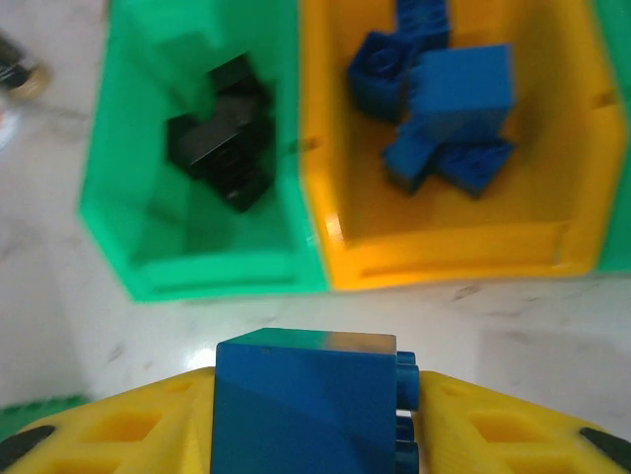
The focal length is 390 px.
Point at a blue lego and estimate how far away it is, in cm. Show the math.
Position in the image: (306, 399)
Endpoints: (214, 401), (418, 401)
Span in pixels = 418 - 214 = 204 px
Actual span ≈ 4.3 cm
Distance = focal length × actual span / span in pixels = 390 × 4.3 / 204 = 8.2 cm
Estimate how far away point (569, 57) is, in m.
0.156
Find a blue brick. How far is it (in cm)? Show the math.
Position in the image: (460, 99)
Endpoints: (410, 99), (513, 92)
Span in pixels = √((513 - 410)² + (99 - 92)²) = 103 px
Actual span ≈ 4.4 cm
Distance = focal length × actual span / span in pixels = 390 × 4.4 / 103 = 16.7 cm
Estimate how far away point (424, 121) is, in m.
0.180
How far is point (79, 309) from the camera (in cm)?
27.4
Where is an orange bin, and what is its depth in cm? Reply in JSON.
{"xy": [511, 226], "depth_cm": 17.1}
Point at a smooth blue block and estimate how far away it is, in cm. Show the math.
Position in the image: (421, 19)
Endpoints: (397, 26), (450, 26)
Span in pixels = 450 - 397 = 53 px
Actual span ≈ 2.8 cm
Distance = focal length × actual span / span in pixels = 390 × 2.8 / 53 = 20.6 cm
